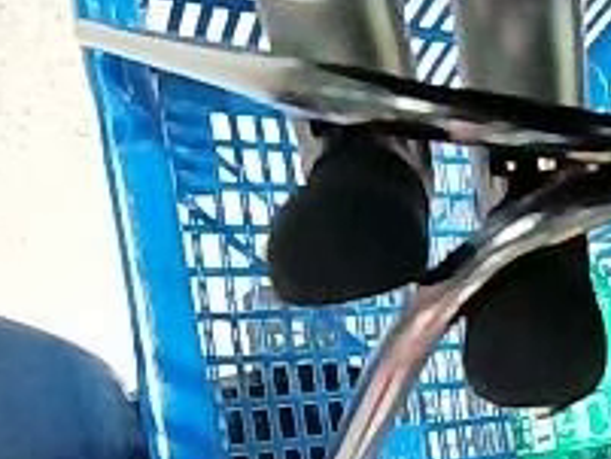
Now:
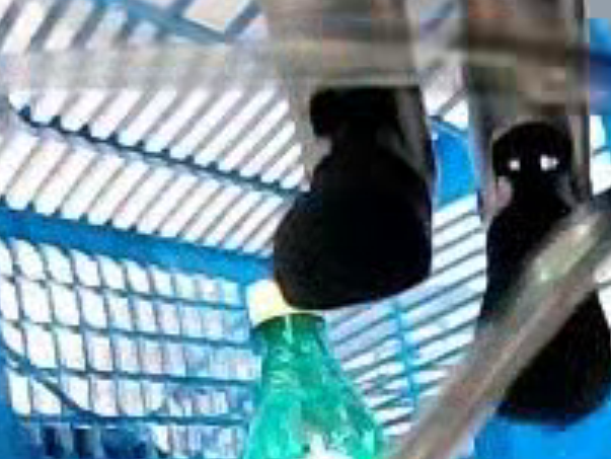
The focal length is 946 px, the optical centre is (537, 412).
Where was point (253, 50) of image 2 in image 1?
moved
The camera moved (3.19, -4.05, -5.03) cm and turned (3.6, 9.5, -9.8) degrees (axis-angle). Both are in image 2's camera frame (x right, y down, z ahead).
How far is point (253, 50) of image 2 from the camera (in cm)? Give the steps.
Match in image 1: it moved, so can't triangulate
Depth: about 12.5 cm
